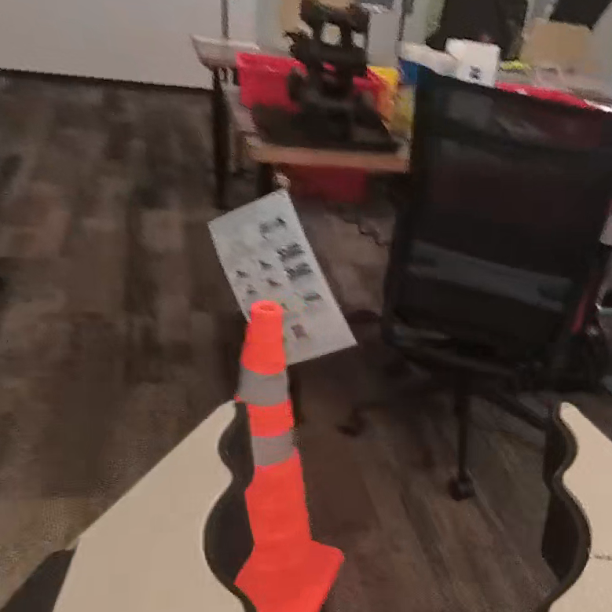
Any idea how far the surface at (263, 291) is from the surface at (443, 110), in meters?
0.70 meters
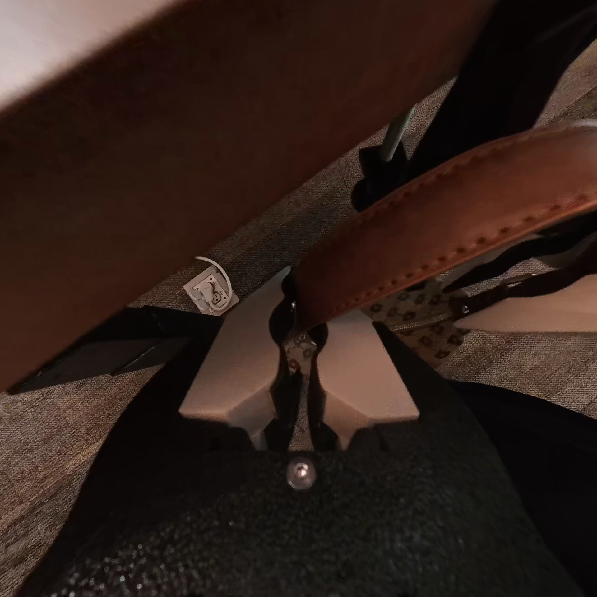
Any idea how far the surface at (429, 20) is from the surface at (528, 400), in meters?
0.42 meters
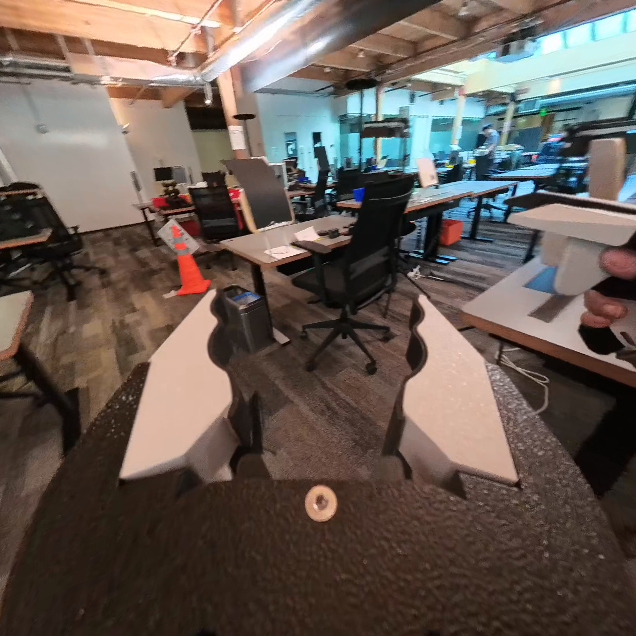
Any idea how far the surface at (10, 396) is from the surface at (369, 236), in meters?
2.19 meters
